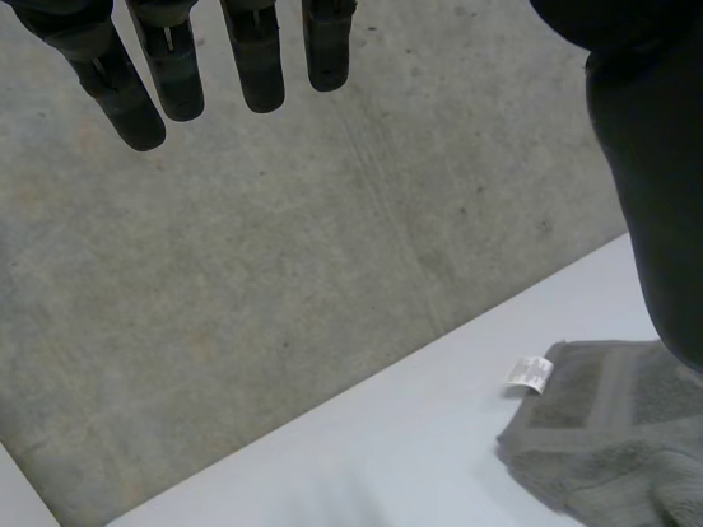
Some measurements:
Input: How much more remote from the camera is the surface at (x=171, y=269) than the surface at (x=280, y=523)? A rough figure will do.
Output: 126 mm.
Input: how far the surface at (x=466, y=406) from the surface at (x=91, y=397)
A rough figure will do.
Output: 458 mm
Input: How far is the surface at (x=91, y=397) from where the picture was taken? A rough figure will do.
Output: Roughly 614 mm.
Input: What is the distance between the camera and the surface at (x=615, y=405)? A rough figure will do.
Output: The camera is 417 mm from the surface at (x=615, y=405).
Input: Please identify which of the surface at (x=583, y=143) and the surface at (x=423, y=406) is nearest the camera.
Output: The surface at (x=423, y=406), I think.
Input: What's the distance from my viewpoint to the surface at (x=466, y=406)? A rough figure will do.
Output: 544 mm or so.
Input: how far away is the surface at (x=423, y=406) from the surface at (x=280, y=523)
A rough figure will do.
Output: Just about 202 mm.
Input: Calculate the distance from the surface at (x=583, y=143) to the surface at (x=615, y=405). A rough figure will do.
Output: Estimated: 463 mm.
